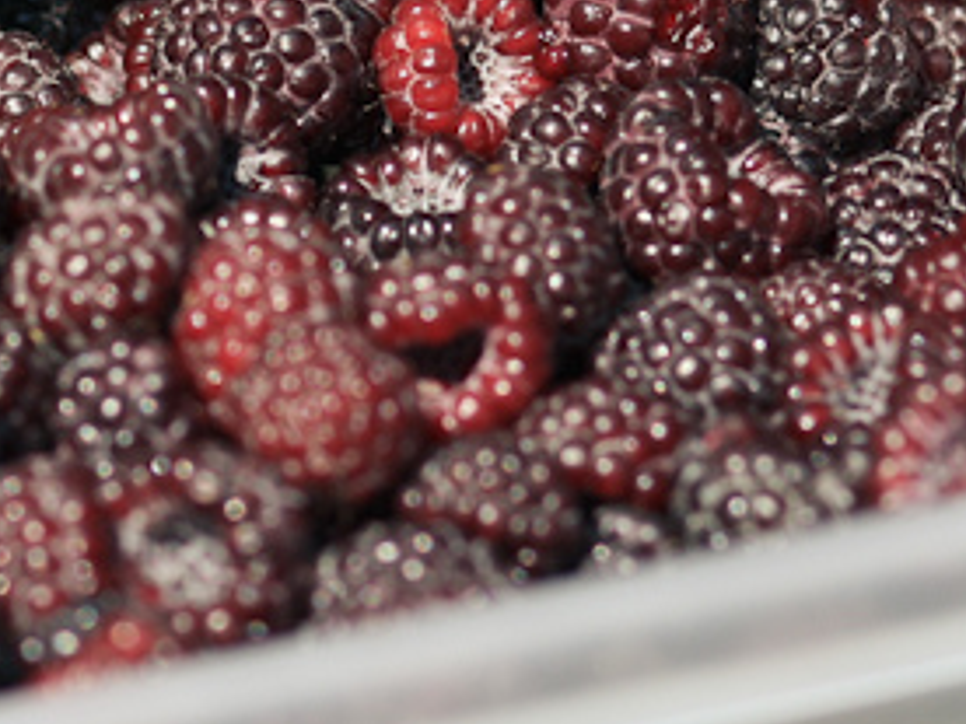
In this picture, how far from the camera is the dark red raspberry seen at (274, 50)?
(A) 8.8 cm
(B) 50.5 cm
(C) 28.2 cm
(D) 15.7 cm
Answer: C
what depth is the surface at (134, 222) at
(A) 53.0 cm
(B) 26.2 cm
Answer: B
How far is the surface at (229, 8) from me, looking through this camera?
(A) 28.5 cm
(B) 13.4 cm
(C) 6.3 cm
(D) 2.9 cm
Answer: A
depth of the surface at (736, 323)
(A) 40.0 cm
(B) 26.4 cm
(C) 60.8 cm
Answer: B
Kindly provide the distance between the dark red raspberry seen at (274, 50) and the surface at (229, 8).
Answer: 0.5 cm
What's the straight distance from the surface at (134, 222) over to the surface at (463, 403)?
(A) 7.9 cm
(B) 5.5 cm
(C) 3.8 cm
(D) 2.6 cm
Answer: D
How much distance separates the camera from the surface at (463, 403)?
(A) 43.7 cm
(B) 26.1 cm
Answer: B
